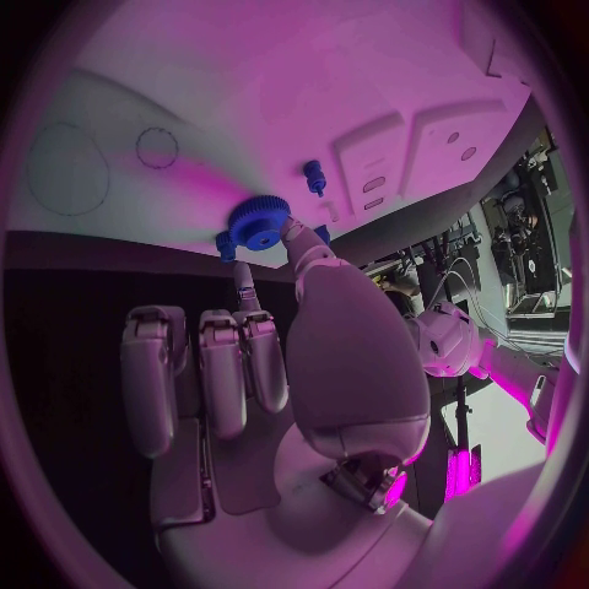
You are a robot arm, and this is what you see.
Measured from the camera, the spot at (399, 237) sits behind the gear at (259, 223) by 0.227 m.
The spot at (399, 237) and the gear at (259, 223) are 0.389 m apart.
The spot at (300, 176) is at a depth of 0.118 m.
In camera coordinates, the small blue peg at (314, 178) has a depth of 0.107 m.
